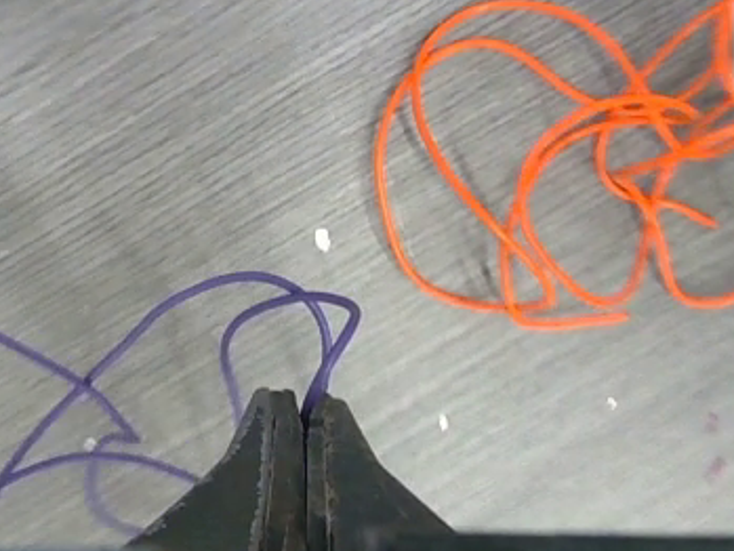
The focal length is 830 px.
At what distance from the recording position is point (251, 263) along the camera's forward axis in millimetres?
207

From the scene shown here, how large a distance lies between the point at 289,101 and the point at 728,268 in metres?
0.130

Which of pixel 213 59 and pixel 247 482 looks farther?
pixel 213 59

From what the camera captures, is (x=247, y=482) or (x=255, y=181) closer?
(x=247, y=482)

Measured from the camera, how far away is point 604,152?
0.218 meters

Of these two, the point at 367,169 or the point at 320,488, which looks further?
the point at 367,169

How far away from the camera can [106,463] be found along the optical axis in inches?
8.32

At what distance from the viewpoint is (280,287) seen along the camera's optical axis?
8.25 inches

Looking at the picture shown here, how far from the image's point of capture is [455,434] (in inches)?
9.03

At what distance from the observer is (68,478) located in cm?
21.0

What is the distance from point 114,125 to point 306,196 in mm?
49

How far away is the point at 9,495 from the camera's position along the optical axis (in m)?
0.208

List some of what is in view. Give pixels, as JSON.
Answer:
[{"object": "purple cable", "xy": [85, 383]}, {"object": "orange cable", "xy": [615, 160]}]

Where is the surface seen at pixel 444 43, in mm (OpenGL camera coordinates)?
(19, 56, -203)

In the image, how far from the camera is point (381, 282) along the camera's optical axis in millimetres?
215

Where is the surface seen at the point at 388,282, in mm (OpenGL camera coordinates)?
(5, -2, -215)

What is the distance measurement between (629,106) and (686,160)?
0.074 ft

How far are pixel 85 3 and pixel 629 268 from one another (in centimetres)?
15.3
